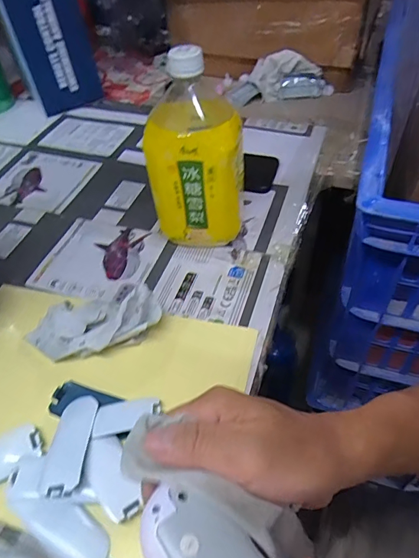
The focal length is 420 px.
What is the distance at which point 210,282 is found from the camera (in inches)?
17.86

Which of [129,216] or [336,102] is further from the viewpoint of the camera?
[336,102]

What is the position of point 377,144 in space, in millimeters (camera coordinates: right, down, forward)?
(186, -149, 466)

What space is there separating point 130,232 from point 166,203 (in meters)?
0.089

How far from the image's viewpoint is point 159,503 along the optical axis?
0.228m

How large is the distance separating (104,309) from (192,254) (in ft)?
0.425

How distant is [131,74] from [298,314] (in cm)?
82.9

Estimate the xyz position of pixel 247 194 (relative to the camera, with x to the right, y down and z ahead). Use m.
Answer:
(0.049, -0.110, 0.545)

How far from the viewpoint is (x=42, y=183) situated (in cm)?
59.7

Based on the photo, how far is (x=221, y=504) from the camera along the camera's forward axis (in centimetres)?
22.8

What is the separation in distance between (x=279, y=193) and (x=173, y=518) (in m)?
0.427

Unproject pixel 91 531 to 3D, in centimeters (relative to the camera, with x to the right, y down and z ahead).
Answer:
(-8.3, 17.9, 29.7)

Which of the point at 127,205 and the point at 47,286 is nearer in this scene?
the point at 47,286

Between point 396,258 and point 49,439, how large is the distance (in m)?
0.361

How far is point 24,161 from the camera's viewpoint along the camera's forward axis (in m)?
0.633

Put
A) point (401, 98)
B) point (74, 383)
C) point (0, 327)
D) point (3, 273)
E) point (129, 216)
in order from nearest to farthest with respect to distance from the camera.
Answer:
point (74, 383), point (0, 327), point (3, 273), point (129, 216), point (401, 98)

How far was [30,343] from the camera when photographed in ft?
1.318

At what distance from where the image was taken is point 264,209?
0.531 metres

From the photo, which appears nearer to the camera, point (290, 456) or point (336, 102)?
point (290, 456)

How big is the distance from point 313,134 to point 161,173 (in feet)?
1.114

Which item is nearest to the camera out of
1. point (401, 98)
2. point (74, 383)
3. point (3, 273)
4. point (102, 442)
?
point (102, 442)

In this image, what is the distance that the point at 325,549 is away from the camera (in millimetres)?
407

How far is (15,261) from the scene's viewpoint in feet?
1.627
